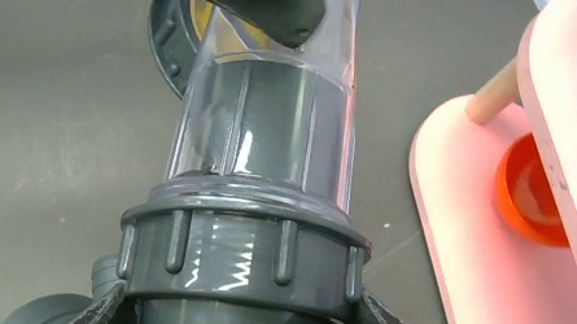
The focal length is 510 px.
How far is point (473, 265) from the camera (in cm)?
48.2
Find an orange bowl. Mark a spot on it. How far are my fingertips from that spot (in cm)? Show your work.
Where the fingertips would meet: at (245, 298), depth ≈ 14.9 cm
Orange bowl: at (524, 198), depth ≈ 46.9 cm
Forward = object depth - fingertip depth = 46.9 - 14.9 = 32.0 cm
Right of the fingertips ≈ 25.1 cm
Down from the fingertips ≈ -4.9 cm
Total distance = sqrt(forward^2 + right^2 + down^2) = sqrt(32.0^2 + 25.1^2 + (-4.9)^2) = 41.0 cm
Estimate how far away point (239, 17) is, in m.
0.130
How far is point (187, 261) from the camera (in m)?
0.110
